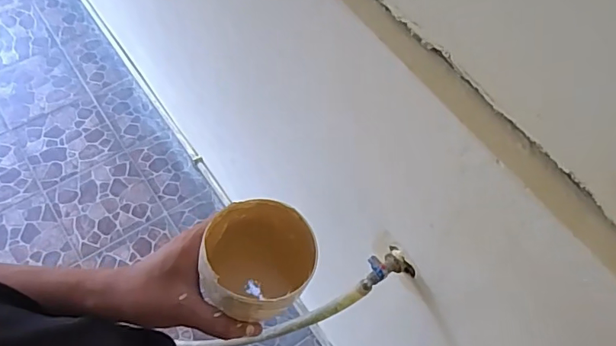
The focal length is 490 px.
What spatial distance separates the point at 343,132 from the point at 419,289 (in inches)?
33.42

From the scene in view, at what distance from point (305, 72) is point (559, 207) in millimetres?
1151

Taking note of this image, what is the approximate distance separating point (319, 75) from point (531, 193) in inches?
43.36

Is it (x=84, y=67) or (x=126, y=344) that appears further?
(x=84, y=67)

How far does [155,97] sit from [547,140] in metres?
1.648

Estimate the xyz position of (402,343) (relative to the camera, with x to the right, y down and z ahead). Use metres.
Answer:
(0.260, 0.471, 1.352)

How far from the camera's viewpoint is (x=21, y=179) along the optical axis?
1674 mm

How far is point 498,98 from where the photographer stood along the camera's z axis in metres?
0.465

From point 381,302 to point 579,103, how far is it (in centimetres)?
105.4

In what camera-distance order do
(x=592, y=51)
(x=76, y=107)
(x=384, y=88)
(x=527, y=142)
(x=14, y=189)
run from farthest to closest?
(x=76, y=107) > (x=14, y=189) > (x=384, y=88) > (x=527, y=142) > (x=592, y=51)

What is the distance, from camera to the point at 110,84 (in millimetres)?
1880

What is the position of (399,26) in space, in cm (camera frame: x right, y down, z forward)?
(9.8, -15.6, 52.0)

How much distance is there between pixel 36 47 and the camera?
1962mm

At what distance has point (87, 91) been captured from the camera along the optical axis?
1867 mm

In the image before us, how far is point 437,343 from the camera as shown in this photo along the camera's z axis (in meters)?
1.309

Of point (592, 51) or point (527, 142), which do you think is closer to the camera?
point (592, 51)

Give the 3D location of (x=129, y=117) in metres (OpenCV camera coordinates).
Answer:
(-0.661, -0.204, 1.810)

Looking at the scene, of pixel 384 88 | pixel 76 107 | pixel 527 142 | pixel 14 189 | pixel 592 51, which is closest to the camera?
pixel 592 51

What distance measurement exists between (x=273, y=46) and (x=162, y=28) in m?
0.532

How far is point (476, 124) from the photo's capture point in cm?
46.9

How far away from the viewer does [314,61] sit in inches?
57.24

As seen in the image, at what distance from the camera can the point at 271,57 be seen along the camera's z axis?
153.8cm

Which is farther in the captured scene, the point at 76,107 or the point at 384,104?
the point at 76,107
